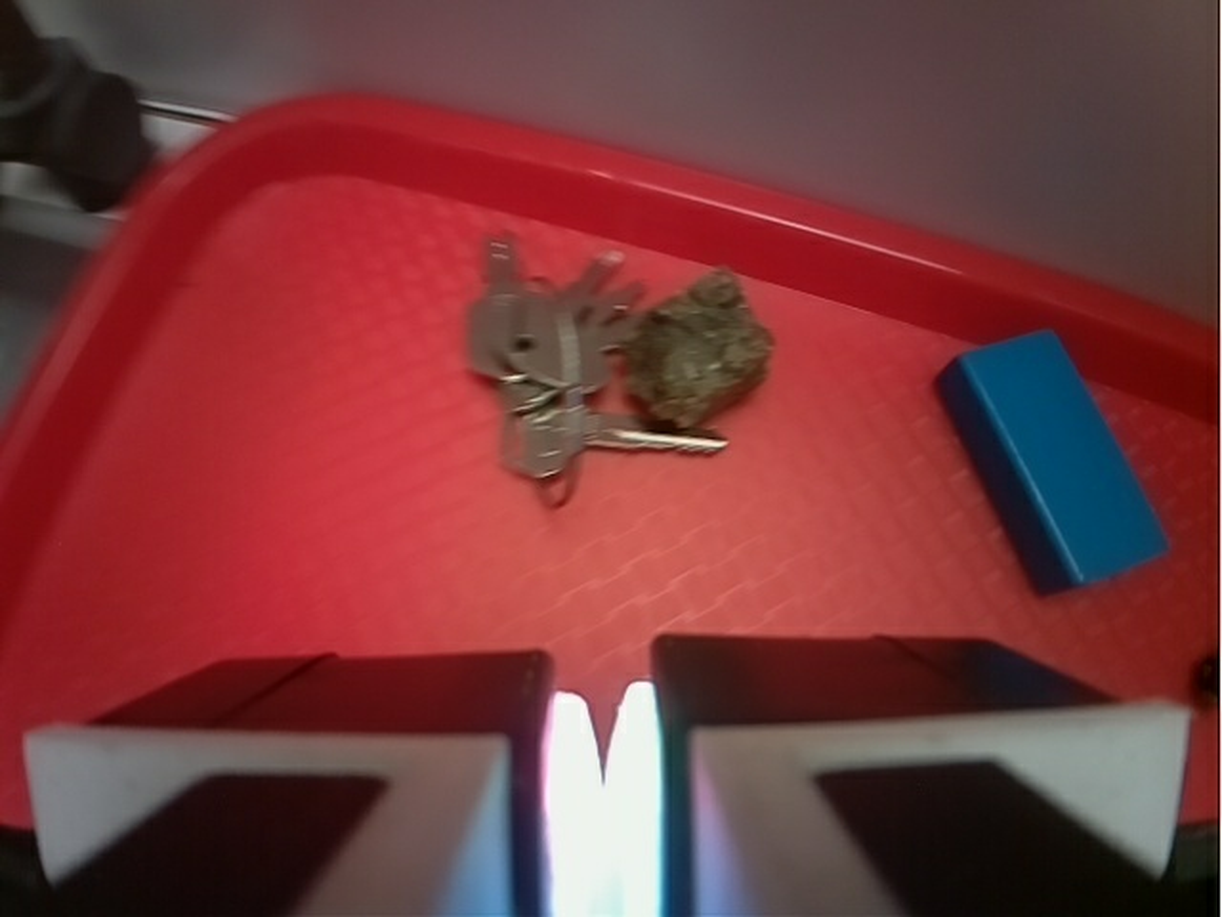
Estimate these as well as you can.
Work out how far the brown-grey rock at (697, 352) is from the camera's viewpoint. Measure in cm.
~14.3 centimetres
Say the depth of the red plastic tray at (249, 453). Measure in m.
~0.163 metres
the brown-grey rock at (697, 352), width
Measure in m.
~0.033 metres
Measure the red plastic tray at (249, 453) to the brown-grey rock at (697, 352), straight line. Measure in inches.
~4.6 inches
